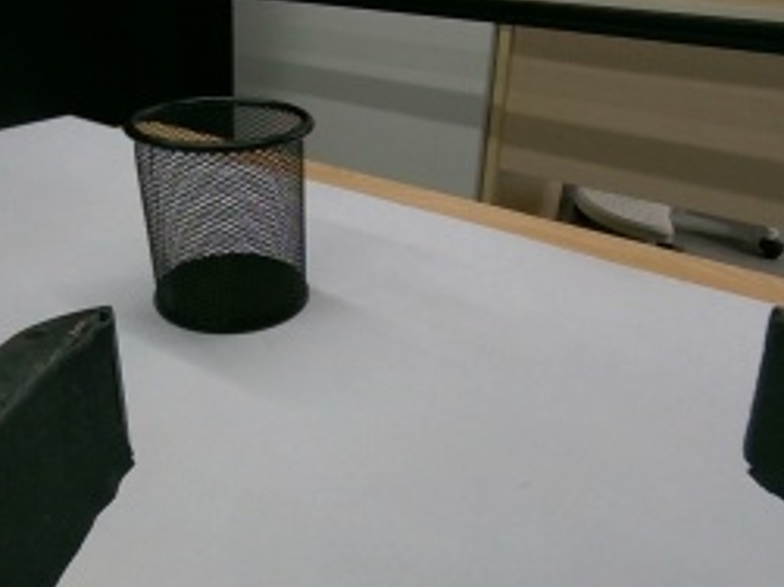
> Would the cup be too wide to fit between fingers spread 5 centimeters apart? (Y/N)
Y
> Must the cup go left or right to be in the horizontal centre of the picture?
right
